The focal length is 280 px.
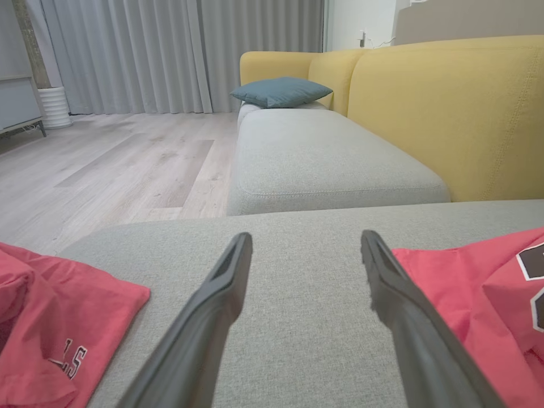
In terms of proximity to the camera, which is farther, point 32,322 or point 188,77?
point 188,77

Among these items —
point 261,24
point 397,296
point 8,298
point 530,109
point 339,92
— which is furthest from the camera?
point 261,24

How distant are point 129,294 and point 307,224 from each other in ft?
0.81

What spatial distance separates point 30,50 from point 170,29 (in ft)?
4.39

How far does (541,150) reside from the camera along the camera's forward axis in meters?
0.54

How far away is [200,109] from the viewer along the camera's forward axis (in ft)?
12.03

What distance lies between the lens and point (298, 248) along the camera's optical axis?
36.0cm

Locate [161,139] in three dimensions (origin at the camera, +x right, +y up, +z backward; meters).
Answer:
(-0.926, 0.548, -2.480)

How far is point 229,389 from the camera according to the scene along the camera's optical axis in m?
0.21

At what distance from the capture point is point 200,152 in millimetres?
2108

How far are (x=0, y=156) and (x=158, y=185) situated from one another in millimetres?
1459

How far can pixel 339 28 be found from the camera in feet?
8.77

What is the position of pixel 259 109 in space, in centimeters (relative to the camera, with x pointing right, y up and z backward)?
(-6.5, 53.0, -159.6)

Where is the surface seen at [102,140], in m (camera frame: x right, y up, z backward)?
(-1.388, 0.519, -2.445)

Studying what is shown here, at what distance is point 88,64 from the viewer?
3.41 m

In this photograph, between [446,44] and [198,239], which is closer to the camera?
[198,239]

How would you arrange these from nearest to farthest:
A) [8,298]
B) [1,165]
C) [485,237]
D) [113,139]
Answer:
[8,298], [485,237], [1,165], [113,139]

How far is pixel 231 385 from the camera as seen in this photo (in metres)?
0.21

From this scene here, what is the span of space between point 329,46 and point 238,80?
1182 millimetres

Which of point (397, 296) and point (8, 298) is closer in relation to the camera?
point (397, 296)

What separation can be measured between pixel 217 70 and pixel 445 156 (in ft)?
10.98

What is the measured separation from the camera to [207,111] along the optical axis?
364.5 cm

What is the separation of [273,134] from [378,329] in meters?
0.84
